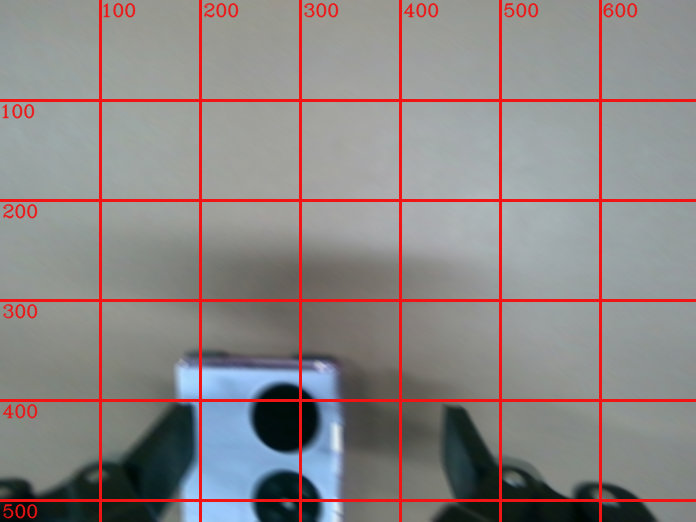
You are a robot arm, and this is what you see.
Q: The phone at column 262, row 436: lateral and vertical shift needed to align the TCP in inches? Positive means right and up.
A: [-1.1, -0.8]
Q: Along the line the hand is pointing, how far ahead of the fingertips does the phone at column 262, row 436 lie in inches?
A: 0.7
